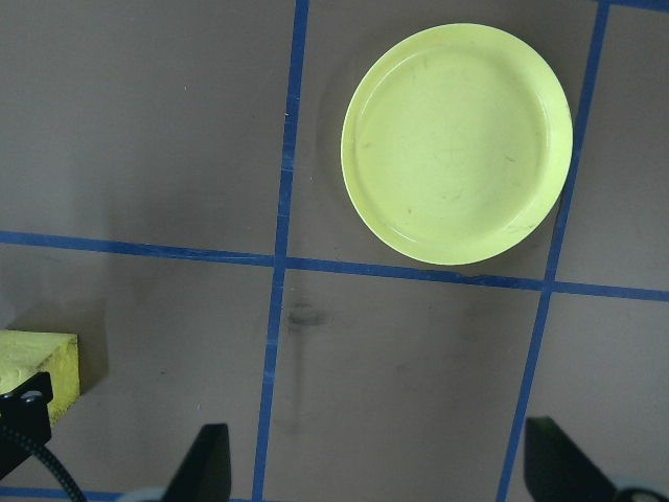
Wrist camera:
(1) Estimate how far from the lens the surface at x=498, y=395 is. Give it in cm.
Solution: 45.1
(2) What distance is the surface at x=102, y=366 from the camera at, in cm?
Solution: 41.8
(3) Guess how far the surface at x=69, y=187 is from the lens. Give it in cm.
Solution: 38.3
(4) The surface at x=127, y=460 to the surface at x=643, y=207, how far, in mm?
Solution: 512
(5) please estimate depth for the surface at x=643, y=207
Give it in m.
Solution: 0.420
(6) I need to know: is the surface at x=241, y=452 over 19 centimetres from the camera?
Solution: yes
